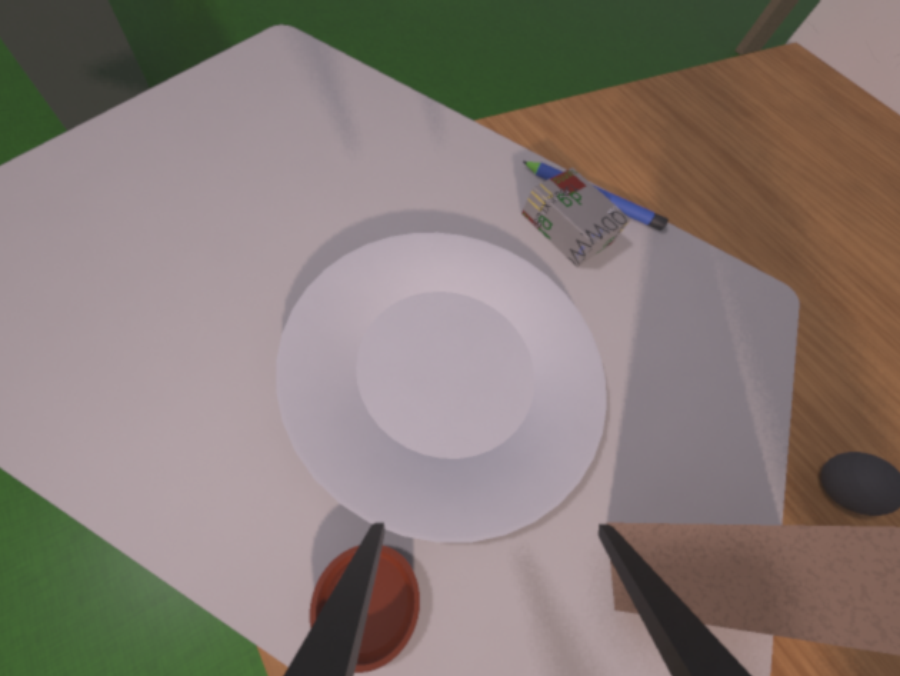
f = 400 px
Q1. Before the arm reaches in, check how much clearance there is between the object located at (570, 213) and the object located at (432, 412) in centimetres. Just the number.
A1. 4.3

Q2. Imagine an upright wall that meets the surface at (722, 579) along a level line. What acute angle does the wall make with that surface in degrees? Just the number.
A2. 37

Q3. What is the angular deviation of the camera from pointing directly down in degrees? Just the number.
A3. 30

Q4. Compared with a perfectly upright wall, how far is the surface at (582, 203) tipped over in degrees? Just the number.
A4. 90

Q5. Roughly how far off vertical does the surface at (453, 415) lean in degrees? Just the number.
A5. 90

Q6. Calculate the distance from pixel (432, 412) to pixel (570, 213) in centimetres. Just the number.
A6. 19.2

